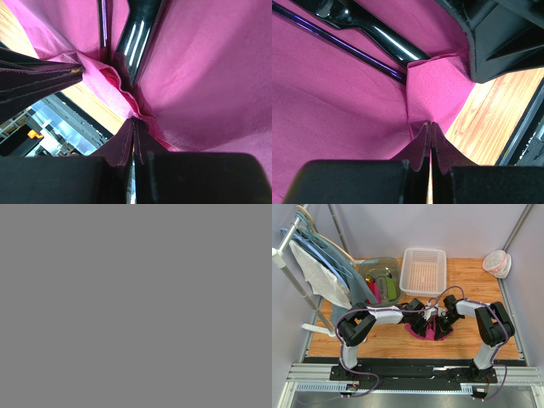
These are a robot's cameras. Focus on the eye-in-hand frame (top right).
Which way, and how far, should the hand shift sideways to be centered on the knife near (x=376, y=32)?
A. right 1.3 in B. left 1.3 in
B. left 1.3 in
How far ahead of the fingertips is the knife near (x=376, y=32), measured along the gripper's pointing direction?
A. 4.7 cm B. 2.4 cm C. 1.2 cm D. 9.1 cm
B. 2.4 cm
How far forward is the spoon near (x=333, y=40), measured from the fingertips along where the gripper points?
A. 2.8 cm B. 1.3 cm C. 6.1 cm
B. 1.3 cm
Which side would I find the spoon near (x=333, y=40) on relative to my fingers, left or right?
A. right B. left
B. left
